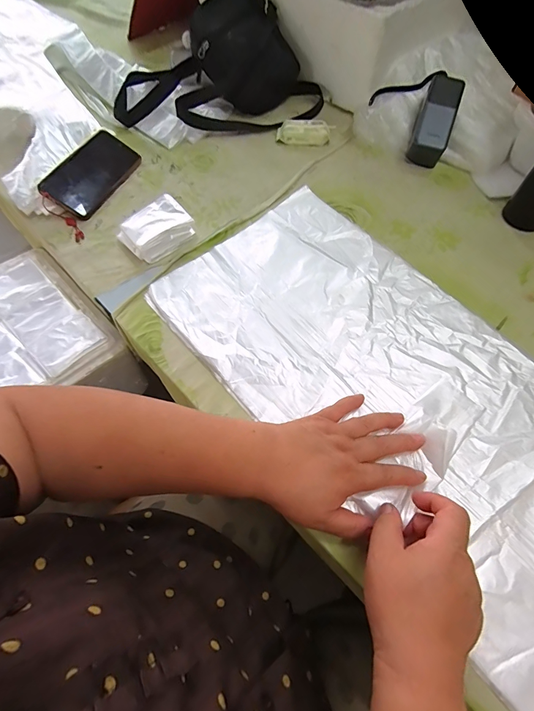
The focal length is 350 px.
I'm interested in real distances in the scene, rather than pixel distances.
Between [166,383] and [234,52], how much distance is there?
2.019 ft

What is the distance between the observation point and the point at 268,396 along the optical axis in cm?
39.7

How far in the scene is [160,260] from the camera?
0.50 meters

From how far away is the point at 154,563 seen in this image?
12.73 inches

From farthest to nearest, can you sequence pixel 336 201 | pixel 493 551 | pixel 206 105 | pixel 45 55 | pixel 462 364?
pixel 45 55
pixel 206 105
pixel 336 201
pixel 462 364
pixel 493 551

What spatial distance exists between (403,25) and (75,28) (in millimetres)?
624

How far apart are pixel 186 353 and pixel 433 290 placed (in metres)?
0.34

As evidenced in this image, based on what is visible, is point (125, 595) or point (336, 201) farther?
point (336, 201)

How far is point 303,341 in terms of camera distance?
1.416 ft

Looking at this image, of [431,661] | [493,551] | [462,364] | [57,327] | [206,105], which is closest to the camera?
[431,661]

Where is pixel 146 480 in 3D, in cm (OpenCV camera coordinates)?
(-9.8, 10.1, 28.4)

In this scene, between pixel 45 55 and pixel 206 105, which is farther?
pixel 45 55

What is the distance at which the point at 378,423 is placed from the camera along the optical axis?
36.8 cm

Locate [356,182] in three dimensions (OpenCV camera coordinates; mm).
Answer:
(146, -281, 569)

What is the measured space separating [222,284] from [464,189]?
0.43 m

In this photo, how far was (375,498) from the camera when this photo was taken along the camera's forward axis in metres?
0.35

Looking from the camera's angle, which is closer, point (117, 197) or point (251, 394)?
point (251, 394)

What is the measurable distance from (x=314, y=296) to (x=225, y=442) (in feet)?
0.81

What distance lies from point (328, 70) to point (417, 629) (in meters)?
0.82

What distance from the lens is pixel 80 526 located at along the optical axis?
281 millimetres

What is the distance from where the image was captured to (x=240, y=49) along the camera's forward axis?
62.6cm

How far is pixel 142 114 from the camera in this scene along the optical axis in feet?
2.05

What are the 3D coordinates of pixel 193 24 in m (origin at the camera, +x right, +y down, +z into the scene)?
(-0.130, -0.589, 0.623)
